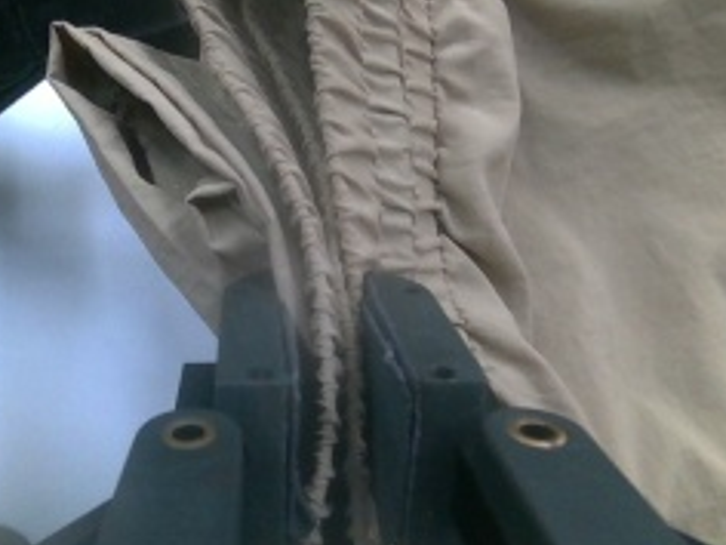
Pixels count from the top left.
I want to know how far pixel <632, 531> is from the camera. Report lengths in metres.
0.060 metres
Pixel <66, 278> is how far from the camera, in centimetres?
26.5 centimetres
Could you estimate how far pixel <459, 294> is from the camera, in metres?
0.132 metres
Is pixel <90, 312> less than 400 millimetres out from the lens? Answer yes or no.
yes
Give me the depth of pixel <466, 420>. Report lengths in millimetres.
77 millimetres
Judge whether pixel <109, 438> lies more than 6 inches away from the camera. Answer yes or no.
yes
